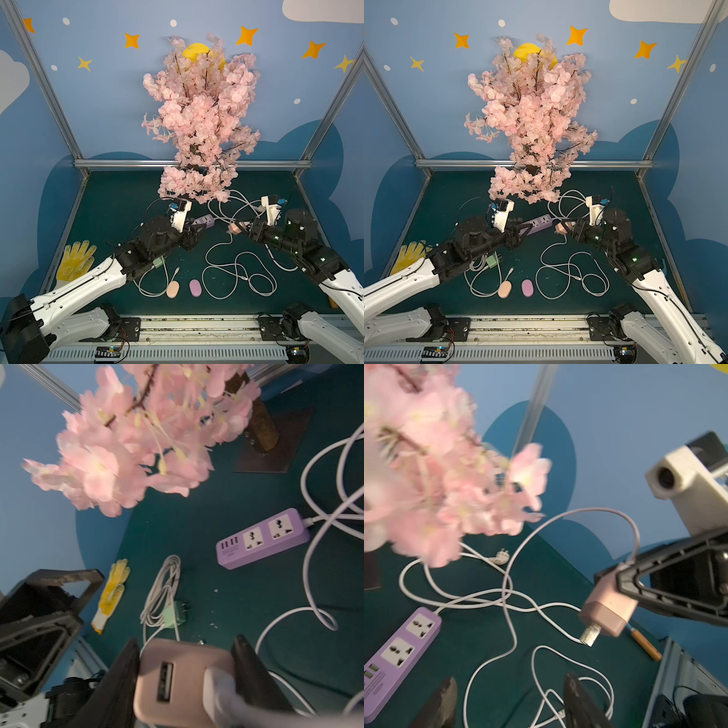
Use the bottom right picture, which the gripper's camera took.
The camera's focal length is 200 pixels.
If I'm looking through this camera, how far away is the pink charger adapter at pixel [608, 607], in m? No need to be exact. Around 0.16 m.
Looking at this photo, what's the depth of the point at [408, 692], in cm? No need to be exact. Around 25 cm.
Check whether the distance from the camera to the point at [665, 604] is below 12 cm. Nope.
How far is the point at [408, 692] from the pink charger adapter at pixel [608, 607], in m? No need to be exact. Around 0.30 m.
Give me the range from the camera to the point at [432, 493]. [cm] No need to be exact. Around 11 cm.
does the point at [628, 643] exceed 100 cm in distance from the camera Nope.
